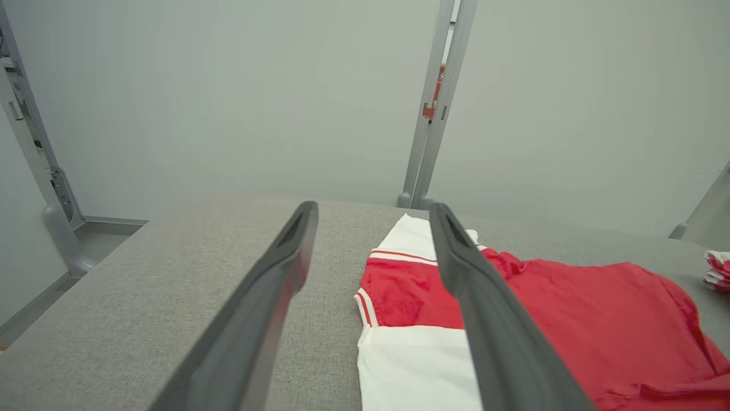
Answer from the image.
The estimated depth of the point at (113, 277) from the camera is 307 millimetres.
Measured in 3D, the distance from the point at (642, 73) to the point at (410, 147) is 625 millimetres.
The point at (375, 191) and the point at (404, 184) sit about 88 millimetres from each other.
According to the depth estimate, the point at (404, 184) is 827 millimetres from the camera.
